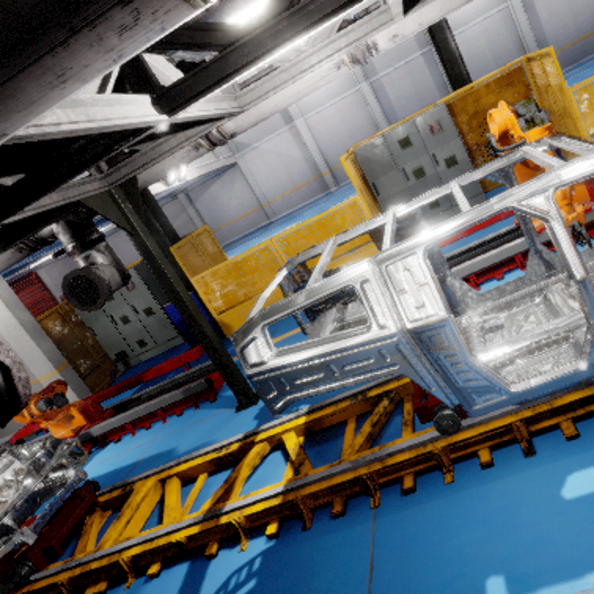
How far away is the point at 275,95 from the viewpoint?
19.2ft

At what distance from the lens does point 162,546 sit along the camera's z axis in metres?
5.12

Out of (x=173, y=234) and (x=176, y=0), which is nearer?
(x=176, y=0)

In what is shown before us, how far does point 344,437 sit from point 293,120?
24.0 metres

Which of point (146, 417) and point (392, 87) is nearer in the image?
point (146, 417)

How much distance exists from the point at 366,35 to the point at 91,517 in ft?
20.9

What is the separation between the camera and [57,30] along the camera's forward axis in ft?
4.93

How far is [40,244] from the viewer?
7.36 meters

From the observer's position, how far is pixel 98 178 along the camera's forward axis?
6.43m

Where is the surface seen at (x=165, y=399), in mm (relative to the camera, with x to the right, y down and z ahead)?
(-2034, 1632, 8362)

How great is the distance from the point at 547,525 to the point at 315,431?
116 inches

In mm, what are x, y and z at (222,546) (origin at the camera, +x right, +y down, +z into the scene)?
(-650, 2267, 4746)

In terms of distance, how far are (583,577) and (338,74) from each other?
5.28 meters

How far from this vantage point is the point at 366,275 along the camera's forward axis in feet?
11.3

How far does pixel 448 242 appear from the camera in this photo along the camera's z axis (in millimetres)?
7348

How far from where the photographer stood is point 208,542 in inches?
193

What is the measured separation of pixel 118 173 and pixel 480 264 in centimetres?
476

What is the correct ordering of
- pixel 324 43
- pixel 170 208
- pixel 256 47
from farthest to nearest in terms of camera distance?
pixel 170 208 > pixel 324 43 > pixel 256 47

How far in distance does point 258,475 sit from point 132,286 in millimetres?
8254

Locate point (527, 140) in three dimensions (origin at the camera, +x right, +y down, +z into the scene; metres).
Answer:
(2.43, -1.65, 5.01)

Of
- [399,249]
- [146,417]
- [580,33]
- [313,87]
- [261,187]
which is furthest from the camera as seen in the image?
[261,187]

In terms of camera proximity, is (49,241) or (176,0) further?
(49,241)

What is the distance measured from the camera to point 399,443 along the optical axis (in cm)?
416
